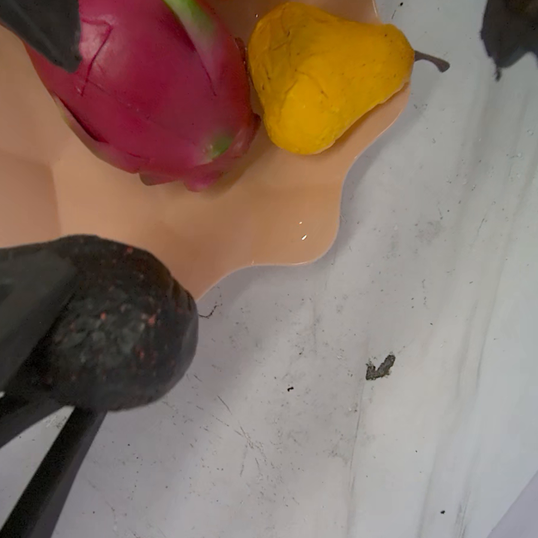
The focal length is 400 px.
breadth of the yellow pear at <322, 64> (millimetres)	67
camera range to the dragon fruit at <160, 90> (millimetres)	175
